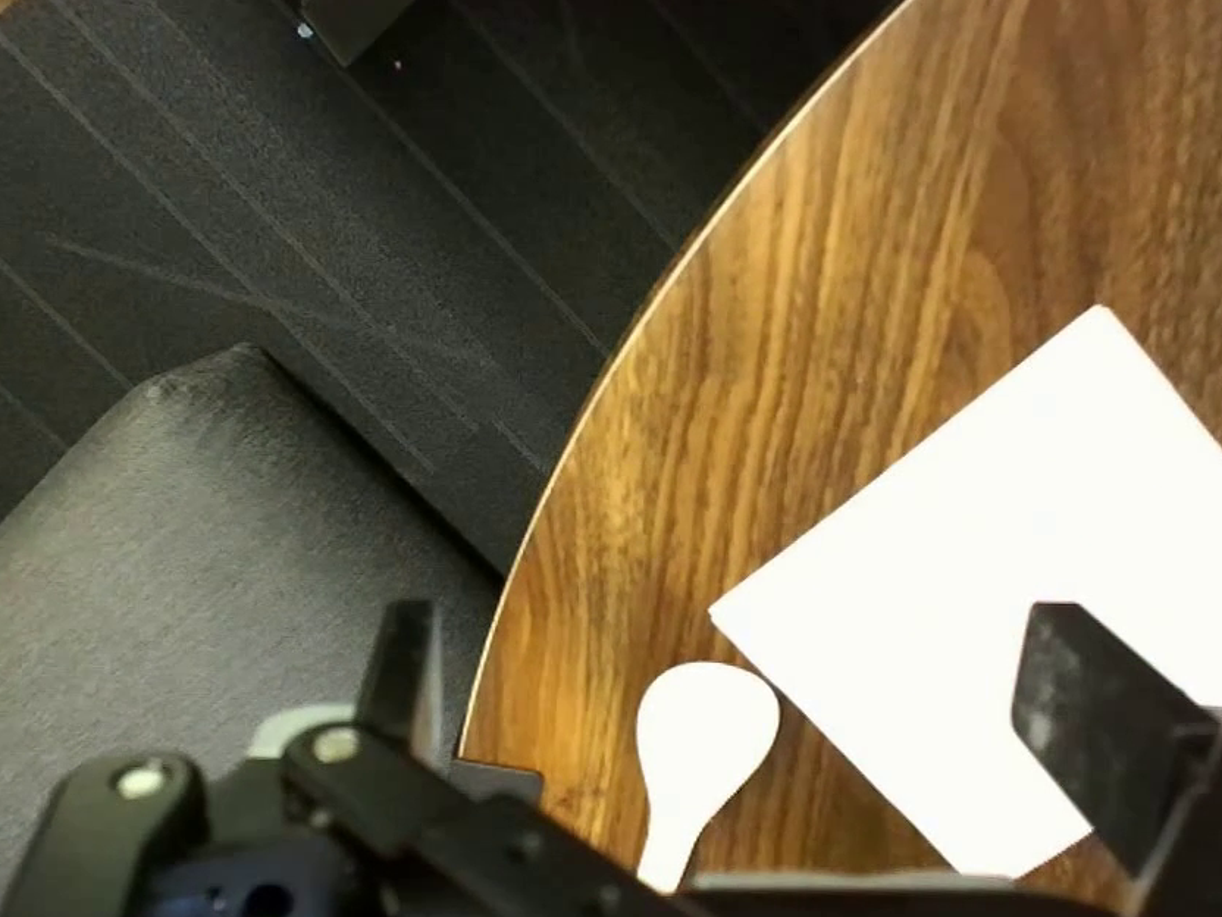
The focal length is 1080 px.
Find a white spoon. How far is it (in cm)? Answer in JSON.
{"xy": [708, 704], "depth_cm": 29.8}
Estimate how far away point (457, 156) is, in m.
1.279
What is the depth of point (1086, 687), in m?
0.141
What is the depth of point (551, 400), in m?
1.364
